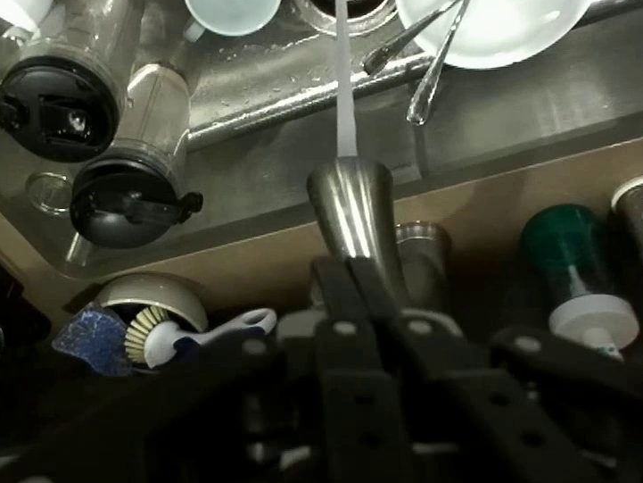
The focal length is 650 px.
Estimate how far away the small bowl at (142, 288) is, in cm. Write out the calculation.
Actual size ≈ 10.5 cm
Edge pixels: (107, 284), (204, 309)
Size in the image = √((204 - 107)² + (309 - 284)²) = 100 px
Depth = focal length × actual size / size in the image = 650 × 10.5 / 100 = 68.2 cm
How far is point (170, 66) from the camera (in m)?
0.702
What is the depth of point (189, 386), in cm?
10.9
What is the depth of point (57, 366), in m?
0.832
